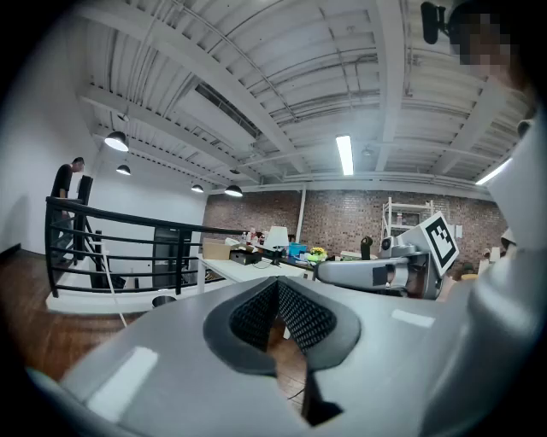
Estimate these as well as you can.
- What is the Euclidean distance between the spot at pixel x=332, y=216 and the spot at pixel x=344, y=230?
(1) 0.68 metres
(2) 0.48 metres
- (2) 0.48 metres
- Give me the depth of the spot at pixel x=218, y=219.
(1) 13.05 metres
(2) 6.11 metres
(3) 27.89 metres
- (2) 6.11 metres
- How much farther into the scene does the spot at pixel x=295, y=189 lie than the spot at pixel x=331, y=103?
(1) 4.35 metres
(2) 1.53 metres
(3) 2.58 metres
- (3) 2.58 metres
